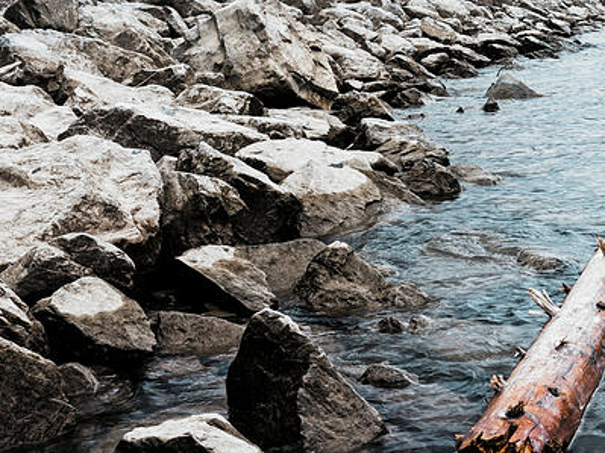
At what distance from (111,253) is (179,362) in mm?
861

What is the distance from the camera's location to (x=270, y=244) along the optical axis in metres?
6.78

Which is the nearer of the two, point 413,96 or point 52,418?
point 52,418

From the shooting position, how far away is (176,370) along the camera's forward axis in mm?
4943

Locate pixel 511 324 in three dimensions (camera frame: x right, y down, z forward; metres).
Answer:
(1.45, 0.69, 5.30)

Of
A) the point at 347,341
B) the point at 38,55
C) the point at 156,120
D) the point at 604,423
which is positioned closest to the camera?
the point at 604,423

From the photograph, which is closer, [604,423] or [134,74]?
[604,423]

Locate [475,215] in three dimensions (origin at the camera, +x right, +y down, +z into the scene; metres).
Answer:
(1.74, -0.10, 7.66)

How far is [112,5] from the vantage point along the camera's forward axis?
1307cm

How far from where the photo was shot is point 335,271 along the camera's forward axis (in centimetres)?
582

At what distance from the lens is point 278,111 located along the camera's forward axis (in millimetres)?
10615

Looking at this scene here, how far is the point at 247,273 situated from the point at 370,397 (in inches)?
66.8

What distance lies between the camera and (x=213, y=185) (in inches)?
263

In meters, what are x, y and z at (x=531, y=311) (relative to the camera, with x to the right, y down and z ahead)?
(1.65, 0.62, 5.48)

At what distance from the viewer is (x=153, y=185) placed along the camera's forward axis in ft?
20.5

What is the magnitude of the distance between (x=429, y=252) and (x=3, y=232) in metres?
3.34

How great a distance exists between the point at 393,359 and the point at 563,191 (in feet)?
13.8

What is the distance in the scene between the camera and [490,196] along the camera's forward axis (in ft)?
27.1

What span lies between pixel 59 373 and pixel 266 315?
3.80ft

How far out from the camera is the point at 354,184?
7710mm

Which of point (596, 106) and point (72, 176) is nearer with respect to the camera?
point (72, 176)

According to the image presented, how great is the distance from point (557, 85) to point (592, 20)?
12.3 meters

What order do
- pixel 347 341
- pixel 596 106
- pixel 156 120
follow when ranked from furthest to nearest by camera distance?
1. pixel 596 106
2. pixel 156 120
3. pixel 347 341
